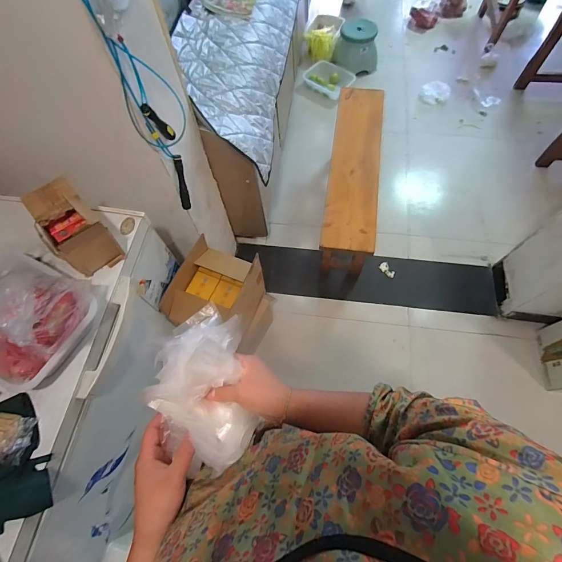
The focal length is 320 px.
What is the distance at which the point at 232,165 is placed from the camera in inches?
61.86

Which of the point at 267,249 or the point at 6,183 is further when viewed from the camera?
the point at 267,249

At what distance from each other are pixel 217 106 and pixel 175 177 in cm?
38.8

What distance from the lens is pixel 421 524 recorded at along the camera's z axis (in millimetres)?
188

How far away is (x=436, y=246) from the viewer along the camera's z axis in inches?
72.69

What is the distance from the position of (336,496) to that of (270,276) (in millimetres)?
1710

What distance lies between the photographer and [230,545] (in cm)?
25.9

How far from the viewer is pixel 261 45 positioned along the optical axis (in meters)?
1.423

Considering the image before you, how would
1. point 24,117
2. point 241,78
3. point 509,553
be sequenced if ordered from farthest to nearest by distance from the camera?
point 241,78
point 24,117
point 509,553

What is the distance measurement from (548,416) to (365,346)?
0.847m

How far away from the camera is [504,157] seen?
209.0 cm

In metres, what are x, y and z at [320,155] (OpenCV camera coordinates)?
(0.306, -0.966, 2.503)

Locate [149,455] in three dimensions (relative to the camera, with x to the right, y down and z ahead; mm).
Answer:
(-176, 234, 435)

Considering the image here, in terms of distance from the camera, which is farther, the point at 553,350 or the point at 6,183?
the point at 553,350

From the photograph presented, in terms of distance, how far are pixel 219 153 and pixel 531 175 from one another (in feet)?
6.249

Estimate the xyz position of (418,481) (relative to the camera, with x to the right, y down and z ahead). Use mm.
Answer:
(86, 126, 203)

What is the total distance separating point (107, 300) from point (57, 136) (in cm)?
56.1

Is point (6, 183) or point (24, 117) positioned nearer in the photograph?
point (24, 117)

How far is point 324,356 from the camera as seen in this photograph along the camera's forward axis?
1668mm

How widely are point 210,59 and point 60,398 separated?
1.291 m

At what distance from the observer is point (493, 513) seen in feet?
0.598

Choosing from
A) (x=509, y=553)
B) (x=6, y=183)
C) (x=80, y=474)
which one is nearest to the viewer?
(x=509, y=553)

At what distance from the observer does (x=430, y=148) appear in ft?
7.183
